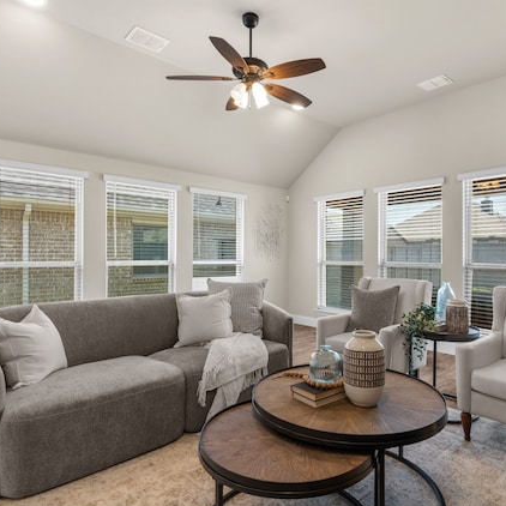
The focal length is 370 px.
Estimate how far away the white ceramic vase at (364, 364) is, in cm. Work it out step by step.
Edge pixels: (363, 329), (365, 408)
Actual size ≈ 37.6 cm
Apparent size = √((365 - 363)² + (408 - 329)²) = 79 px
Distance = focal length × actual size / apparent size = 370 × 37.6 / 79 = 176.1 cm
